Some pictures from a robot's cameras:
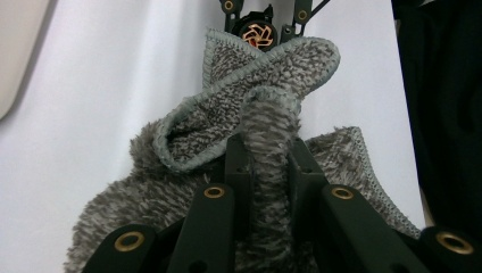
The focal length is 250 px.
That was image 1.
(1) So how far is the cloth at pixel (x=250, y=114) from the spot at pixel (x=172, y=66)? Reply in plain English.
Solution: 13.7 centimeters
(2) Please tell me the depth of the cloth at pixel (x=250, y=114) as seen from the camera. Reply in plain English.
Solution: That's 9.5 centimeters.
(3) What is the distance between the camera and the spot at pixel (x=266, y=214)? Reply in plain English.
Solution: 8.7 centimeters, roughly.
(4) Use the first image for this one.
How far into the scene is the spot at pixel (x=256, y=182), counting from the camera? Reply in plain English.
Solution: The camera is 9.0 centimeters from the spot at pixel (x=256, y=182).
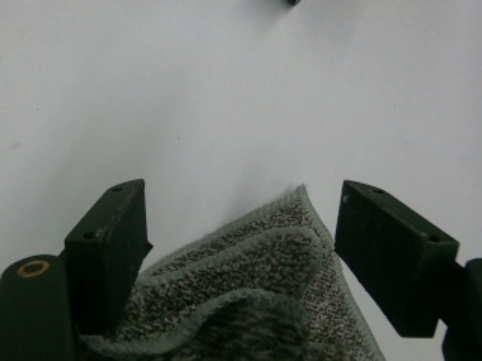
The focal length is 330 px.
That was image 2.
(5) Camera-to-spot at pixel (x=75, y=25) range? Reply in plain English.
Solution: Somewhere near 18.3 centimeters.
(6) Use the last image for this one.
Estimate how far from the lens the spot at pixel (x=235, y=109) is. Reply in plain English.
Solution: Roughly 18.8 centimeters from the viewpoint.
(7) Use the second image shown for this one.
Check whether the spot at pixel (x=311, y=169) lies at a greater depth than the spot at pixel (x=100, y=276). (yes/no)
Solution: yes
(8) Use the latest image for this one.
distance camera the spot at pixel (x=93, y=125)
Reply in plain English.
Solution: The depth is 16.8 centimeters.
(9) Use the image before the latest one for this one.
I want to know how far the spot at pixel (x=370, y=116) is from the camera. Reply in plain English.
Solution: The depth is 19.0 centimeters.
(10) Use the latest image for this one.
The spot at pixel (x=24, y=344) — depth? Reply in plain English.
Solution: Its depth is about 4.6 centimeters.
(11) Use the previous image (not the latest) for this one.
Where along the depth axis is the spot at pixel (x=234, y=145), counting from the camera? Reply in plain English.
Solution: About 9.7 centimeters from the camera.
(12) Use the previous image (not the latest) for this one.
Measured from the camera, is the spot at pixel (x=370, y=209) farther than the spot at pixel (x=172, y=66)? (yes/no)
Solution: no
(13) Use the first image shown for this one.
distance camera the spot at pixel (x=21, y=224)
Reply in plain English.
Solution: Around 18.1 centimeters.
